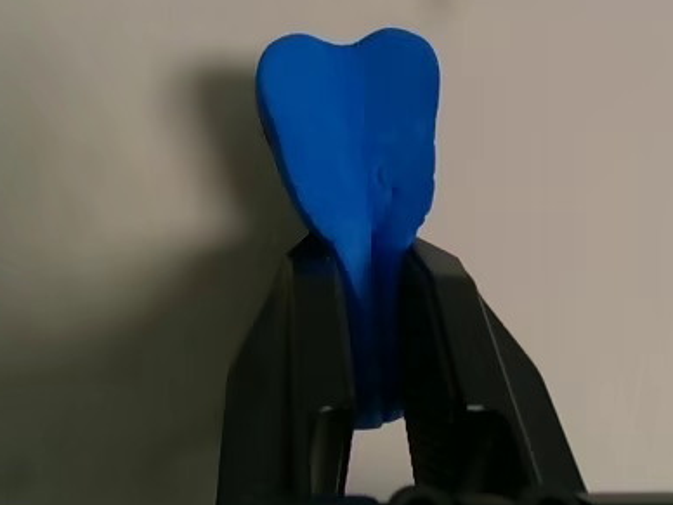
Operator: For this image, is pixel x=110, y=427 less than 10 cm away from the camera?
Robot: no
Operator: For this image, is pixel x=188, y=469 less than 30 cm away from the camera?
Robot: yes
Operator: For this image, is the blue eraser at x=349, y=155 less than 20 cm away from the camera?
Robot: yes
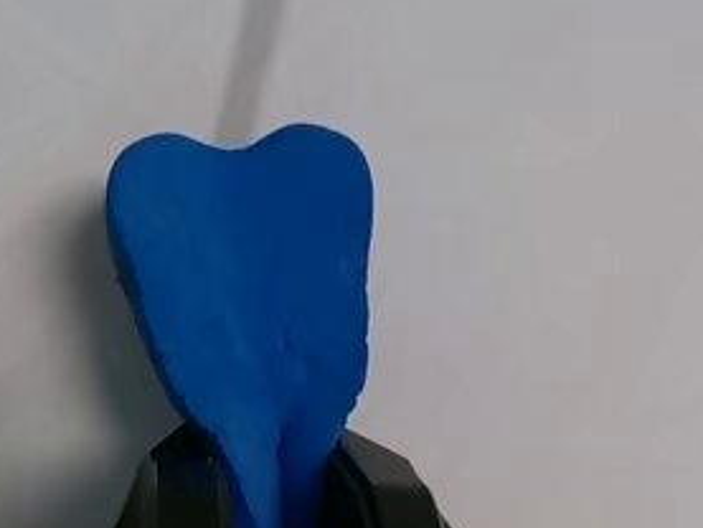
Operator: For this image, is the eraser at x=244, y=305 less than 15 cm away from the camera?
Robot: yes
Operator: For this image, is pixel x=194, y=209 less than 8 cm away from the camera?
Robot: no
Operator: For this image, is pixel x=328, y=460 less than 22 cm away from the camera?
Robot: yes
